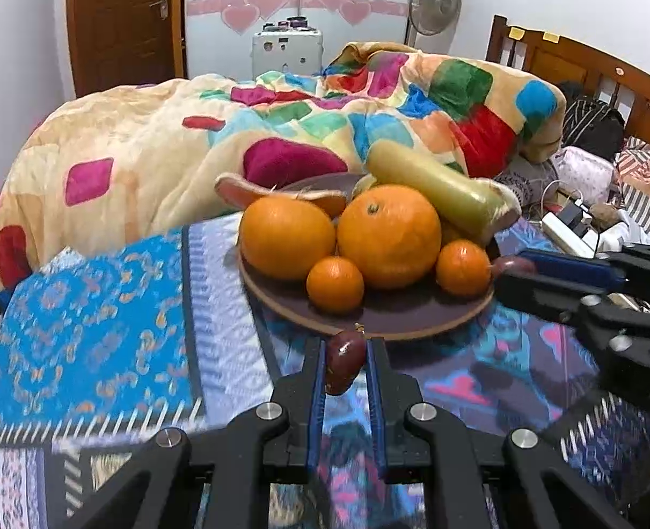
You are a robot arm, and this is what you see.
How far does the point at column 229, row 449 lie from the point of view of this shot (metres)? Leave out the unit. 0.065
How much further away from here is the point at column 261, row 141 than the point at column 374, row 243 (metres)? Leave out the unit. 0.244
Estimate how far from the lens the point at column 187, row 137 is. Report lengths in metres. Leave out the unit. 0.477
From where this photo was taken, how far away is the point at column 400, row 306 (metres)? Leave out the unit. 0.202
Does the point at column 145, row 294 or the point at column 261, row 384 sit farther from the camera? point at column 145, row 294
Next, the distance between the point at column 187, row 137 and the point at column 400, row 306. Report lengths in metres. Leave out the unit. 0.452
